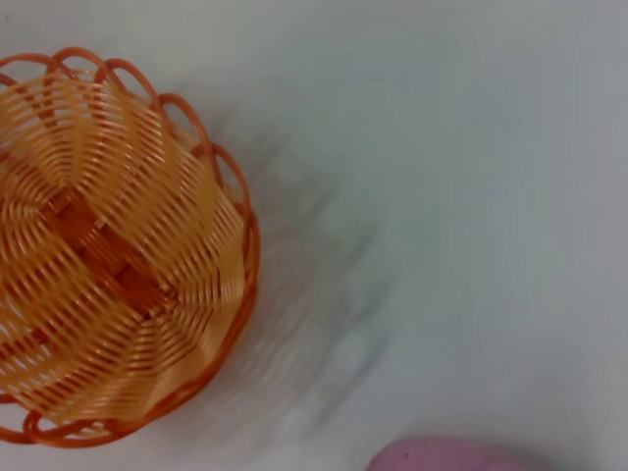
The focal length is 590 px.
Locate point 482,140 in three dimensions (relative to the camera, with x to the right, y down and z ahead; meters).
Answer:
(0.066, -0.039, 0.243)

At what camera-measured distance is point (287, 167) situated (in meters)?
0.258

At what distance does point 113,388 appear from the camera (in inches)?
8.36

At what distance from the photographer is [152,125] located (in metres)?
0.241

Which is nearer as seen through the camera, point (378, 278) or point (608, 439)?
point (608, 439)

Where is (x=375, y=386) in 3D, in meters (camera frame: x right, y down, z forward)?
(0.020, 0.054, 0.216)

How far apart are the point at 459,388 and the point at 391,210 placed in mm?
74

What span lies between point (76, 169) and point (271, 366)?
125 mm

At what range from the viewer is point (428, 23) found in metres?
0.270

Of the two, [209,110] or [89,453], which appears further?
[209,110]

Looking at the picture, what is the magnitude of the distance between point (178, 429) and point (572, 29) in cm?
22.8

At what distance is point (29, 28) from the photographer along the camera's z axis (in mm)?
322

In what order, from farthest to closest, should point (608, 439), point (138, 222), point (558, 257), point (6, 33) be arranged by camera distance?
point (6, 33) > point (138, 222) > point (558, 257) > point (608, 439)

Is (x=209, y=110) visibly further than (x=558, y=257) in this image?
Yes

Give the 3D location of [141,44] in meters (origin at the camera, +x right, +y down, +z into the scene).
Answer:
(-0.090, -0.097, 0.301)

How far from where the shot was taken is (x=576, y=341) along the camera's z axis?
0.682 feet

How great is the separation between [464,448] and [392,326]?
0.049 m

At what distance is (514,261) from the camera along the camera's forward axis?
222 millimetres

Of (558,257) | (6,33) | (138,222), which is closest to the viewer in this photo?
(558,257)

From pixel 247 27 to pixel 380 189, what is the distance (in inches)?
4.40

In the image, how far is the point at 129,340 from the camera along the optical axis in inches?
9.04

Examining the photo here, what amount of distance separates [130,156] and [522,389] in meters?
0.180

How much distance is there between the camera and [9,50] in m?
0.319
